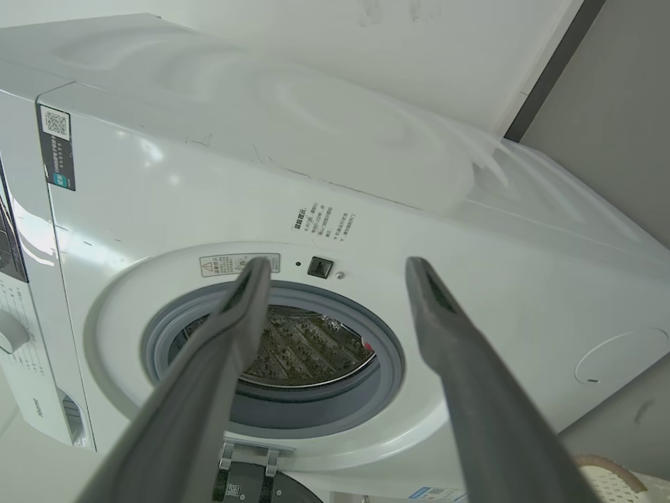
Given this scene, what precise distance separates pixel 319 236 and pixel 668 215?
0.526 metres

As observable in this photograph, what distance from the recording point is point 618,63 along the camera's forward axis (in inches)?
24.08

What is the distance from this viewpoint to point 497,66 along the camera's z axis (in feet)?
2.472

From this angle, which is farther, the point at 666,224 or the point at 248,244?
the point at 666,224

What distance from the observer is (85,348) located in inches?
15.82

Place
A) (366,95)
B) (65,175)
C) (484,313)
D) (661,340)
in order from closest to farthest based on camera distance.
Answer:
1. (65,175)
2. (484,313)
3. (661,340)
4. (366,95)

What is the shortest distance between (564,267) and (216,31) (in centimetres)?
76.3

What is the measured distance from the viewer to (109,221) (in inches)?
11.47

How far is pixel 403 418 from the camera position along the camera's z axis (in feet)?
1.731

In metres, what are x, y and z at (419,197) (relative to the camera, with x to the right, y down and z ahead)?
(0.076, -0.049, 0.308)

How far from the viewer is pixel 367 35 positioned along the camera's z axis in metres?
0.716

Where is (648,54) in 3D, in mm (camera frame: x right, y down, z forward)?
(531, -333, 552)

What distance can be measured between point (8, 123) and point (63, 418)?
473mm

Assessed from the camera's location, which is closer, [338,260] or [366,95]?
[338,260]

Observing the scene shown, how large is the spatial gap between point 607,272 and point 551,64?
63.2 centimetres

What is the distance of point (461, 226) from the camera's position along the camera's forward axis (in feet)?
0.979

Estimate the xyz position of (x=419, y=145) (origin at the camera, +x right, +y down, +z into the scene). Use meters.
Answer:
(0.113, -0.144, 0.463)

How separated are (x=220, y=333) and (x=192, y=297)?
0.318 m

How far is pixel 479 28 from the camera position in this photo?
27.86 inches

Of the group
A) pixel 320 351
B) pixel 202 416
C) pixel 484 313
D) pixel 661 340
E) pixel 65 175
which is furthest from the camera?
pixel 320 351

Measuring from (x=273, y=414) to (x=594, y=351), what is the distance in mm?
471

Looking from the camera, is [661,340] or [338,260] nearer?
[338,260]

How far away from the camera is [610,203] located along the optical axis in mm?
572
